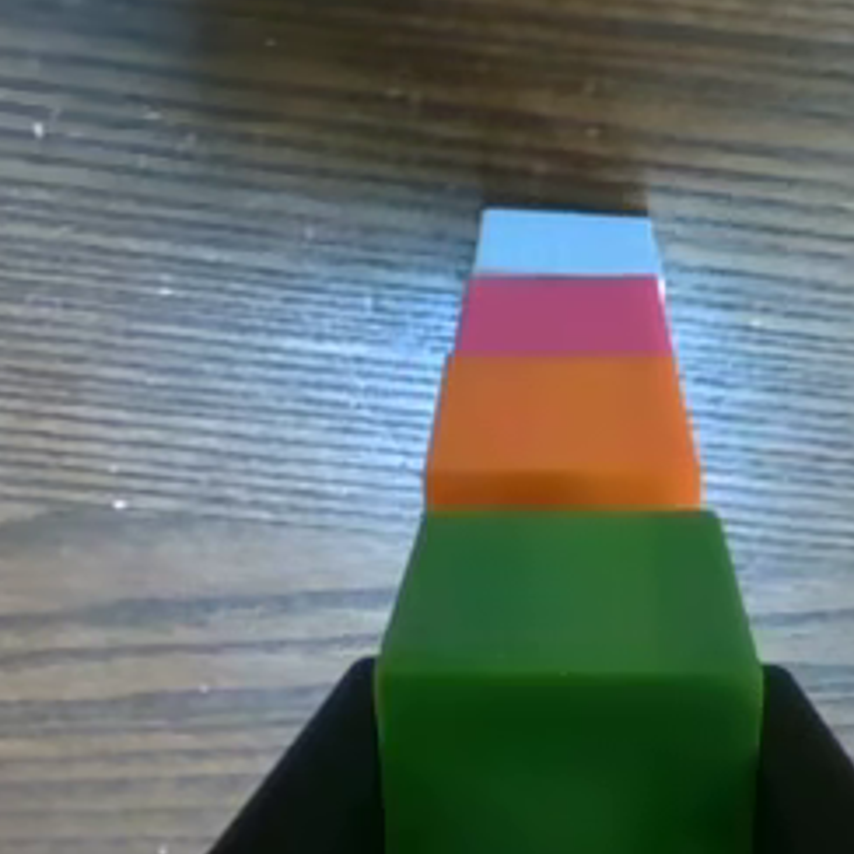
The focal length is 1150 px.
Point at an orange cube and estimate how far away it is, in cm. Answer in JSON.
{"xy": [561, 428], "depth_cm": 11.6}
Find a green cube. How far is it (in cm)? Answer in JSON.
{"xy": [572, 673], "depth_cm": 8.3}
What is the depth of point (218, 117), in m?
0.169
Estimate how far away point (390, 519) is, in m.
0.199
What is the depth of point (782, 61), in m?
0.167
